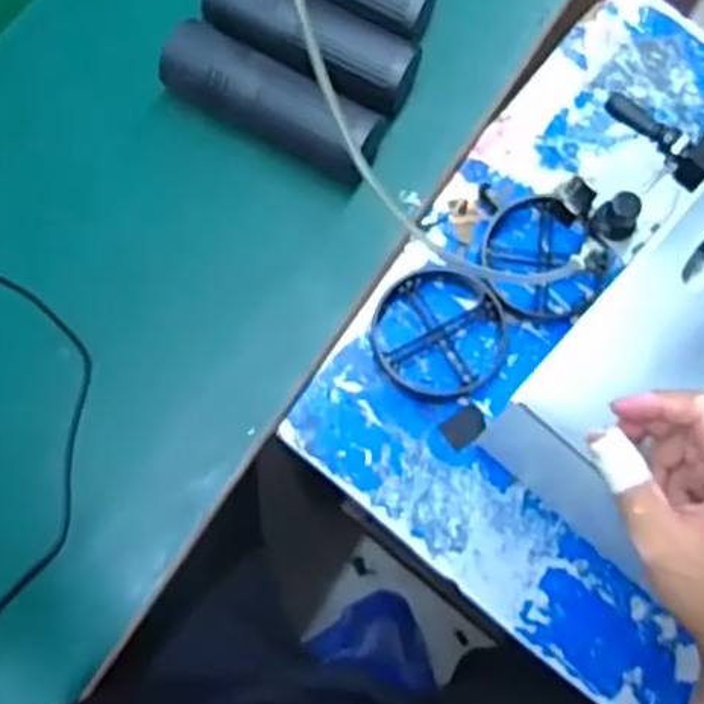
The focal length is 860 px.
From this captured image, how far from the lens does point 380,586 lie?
4.207ft

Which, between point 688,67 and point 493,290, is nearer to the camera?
point 493,290

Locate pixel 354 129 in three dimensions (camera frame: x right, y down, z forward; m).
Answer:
(0.003, -0.161, 0.627)

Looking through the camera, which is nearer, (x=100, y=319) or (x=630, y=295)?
(x=630, y=295)

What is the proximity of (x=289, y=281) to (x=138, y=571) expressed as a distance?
23.9 centimetres

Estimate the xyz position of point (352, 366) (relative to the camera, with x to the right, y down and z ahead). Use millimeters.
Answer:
(2, 11, 645)

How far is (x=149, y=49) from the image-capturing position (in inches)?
26.79

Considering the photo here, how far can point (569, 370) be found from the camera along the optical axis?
0.499m

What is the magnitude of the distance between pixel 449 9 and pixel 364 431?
36.4 centimetres

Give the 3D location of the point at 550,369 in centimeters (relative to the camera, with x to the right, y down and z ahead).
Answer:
(11.7, 1.0, 50.1)

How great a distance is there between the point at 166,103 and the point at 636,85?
0.388 meters

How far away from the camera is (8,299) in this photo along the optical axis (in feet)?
2.158

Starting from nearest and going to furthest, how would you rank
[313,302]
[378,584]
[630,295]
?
[630,295] → [313,302] → [378,584]

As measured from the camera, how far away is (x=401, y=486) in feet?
2.055

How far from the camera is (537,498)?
0.625 meters

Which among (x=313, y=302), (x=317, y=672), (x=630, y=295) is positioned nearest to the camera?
(x=630, y=295)

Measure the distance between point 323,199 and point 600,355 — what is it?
0.912ft

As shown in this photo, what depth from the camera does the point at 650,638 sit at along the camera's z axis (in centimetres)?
59.6

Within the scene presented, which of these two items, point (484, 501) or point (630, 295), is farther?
point (484, 501)

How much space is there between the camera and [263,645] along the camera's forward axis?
647 mm

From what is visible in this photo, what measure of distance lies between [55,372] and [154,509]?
4.79 inches

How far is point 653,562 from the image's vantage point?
0.412m

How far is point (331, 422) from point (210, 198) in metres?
0.198
